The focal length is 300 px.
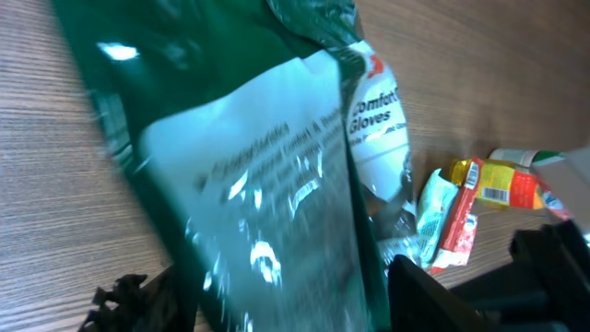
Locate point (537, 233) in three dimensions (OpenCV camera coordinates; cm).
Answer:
(12.1, 3.4, 14.9)

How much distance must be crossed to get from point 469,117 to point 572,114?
1.242ft

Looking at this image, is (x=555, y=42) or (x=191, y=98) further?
(x=555, y=42)

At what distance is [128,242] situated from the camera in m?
0.214

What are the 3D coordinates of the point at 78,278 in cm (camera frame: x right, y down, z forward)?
(-14.8, 7.5, 20.1)

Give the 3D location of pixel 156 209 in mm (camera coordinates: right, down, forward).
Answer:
(-103, 31, 218)

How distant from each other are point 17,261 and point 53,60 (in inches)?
4.96

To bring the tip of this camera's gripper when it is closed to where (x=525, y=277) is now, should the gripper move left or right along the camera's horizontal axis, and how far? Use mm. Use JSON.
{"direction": "right", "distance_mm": 106}

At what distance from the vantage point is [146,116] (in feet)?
0.655

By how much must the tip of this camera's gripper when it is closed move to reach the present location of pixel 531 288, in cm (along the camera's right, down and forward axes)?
(10.6, 2.1, 3.7)

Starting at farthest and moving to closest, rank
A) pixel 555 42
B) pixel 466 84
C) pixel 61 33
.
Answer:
pixel 555 42 > pixel 466 84 > pixel 61 33

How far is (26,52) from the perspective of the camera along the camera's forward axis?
175 millimetres

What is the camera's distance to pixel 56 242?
19.2cm

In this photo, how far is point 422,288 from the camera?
73mm

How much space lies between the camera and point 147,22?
0.651ft

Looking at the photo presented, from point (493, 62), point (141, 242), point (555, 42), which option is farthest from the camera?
point (555, 42)

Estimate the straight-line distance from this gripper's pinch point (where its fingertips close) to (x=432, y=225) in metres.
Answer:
0.335

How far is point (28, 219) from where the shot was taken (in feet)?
0.602

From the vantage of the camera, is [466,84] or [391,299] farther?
[466,84]

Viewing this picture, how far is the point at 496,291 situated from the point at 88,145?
0.248m

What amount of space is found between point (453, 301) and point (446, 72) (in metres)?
0.381

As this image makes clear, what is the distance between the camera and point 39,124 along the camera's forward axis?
181 mm

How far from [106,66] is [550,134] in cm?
71.6

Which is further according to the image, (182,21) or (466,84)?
(466,84)

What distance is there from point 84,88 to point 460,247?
43.5 centimetres

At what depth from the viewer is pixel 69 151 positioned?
190 mm

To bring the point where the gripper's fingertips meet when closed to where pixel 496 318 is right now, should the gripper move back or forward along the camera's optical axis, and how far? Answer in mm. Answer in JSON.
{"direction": "forward", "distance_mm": 43}
